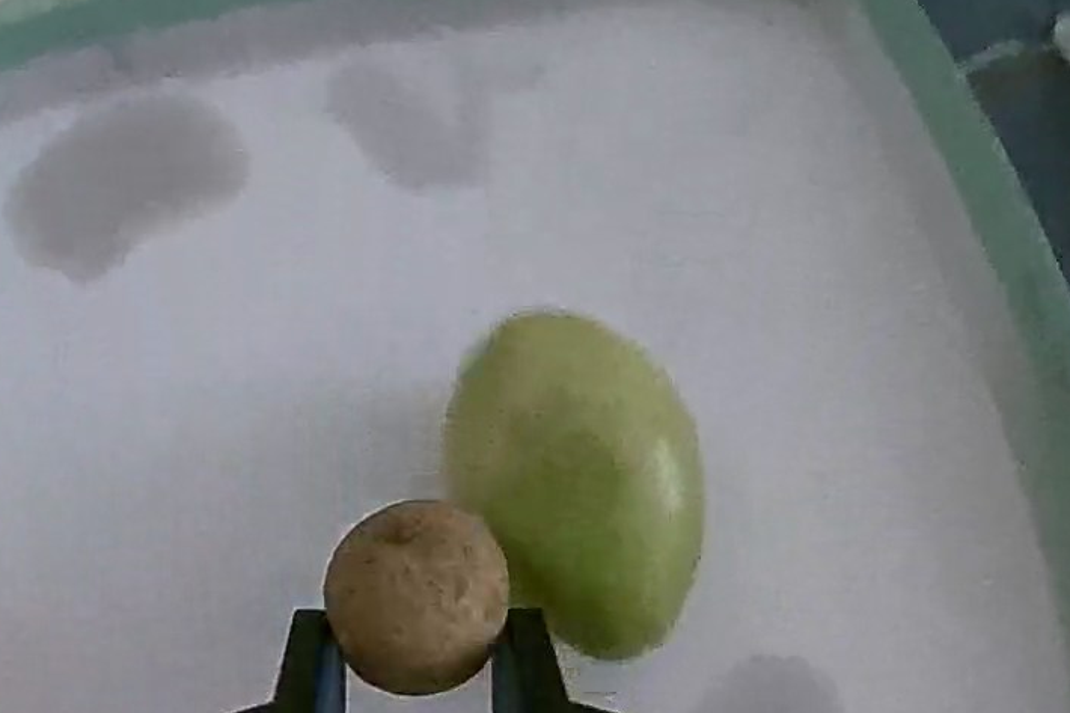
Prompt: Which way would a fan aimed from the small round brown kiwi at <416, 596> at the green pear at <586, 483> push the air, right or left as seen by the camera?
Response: right

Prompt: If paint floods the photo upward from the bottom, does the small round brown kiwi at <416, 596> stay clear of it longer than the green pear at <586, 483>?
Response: no

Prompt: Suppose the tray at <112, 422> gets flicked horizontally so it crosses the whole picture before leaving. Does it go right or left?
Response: right

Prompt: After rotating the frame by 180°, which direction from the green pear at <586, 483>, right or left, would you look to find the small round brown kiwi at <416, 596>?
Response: right

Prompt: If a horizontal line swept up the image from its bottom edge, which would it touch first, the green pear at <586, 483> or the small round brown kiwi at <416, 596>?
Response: the small round brown kiwi

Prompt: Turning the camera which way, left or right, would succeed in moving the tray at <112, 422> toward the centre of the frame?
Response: left

